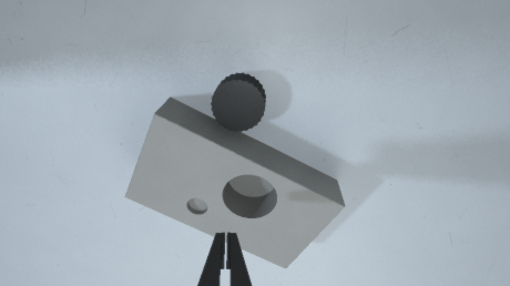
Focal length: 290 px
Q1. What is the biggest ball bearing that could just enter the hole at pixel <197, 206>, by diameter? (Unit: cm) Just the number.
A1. 1.5

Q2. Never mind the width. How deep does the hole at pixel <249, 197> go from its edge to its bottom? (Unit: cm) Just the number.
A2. 2.5

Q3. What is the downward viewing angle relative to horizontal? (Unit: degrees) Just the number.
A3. 62

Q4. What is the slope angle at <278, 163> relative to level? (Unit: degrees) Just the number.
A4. 90

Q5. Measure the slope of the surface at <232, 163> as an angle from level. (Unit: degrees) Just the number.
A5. 0

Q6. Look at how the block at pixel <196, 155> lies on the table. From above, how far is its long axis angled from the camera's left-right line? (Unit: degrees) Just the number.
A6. 28

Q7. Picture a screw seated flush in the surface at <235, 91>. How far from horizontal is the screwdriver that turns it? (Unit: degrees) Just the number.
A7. 90

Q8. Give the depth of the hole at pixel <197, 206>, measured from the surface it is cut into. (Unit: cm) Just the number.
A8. 0.5

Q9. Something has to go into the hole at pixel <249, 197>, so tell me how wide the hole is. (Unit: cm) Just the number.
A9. 3.8

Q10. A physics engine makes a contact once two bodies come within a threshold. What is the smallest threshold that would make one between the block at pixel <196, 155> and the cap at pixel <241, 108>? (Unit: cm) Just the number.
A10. 0.5

